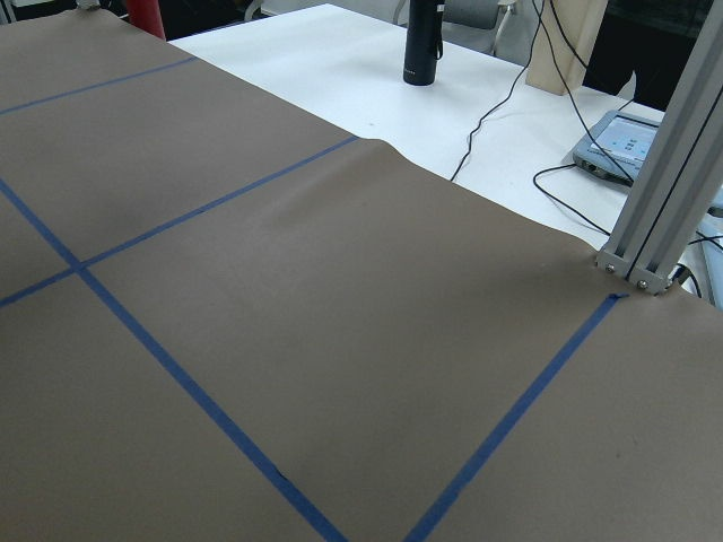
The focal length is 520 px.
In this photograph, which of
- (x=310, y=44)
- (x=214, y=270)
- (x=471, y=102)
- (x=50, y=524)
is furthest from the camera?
(x=310, y=44)

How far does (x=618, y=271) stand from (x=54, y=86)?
0.857 meters

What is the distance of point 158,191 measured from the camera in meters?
0.619

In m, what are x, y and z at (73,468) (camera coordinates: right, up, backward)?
(-0.200, -0.138, -0.361)

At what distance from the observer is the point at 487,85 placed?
1.155 metres

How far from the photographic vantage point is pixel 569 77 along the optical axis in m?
1.108

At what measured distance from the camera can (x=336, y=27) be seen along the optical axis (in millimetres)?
1411

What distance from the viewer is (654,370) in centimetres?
44.4

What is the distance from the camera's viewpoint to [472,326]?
474 millimetres

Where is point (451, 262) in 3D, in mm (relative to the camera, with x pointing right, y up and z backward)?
(92, 7, -540)

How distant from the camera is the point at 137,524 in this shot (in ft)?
1.097

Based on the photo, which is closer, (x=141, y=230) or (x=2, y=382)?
(x=2, y=382)

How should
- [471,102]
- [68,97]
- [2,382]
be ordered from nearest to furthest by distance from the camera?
[2,382]
[68,97]
[471,102]

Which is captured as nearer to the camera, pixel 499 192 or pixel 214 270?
pixel 214 270

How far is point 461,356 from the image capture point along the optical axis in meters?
0.447

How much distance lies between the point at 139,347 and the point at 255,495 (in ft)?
0.563

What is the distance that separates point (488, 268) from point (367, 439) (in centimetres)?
23.2

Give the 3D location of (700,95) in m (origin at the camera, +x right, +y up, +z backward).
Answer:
(0.260, 0.134, -0.400)

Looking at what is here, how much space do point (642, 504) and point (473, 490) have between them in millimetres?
115

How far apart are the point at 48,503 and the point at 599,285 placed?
1.630ft

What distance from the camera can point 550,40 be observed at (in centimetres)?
108.3

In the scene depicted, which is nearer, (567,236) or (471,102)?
(567,236)

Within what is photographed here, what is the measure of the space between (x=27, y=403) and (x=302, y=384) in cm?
20.9
